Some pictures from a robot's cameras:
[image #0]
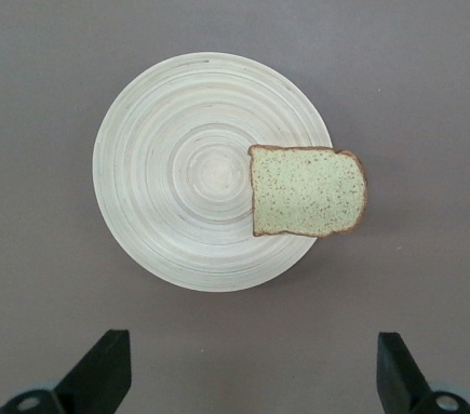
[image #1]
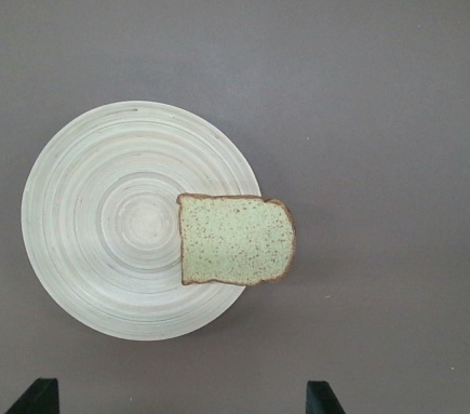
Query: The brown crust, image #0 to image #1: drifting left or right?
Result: left
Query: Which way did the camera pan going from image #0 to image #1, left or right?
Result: right
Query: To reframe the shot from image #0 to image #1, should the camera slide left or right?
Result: right
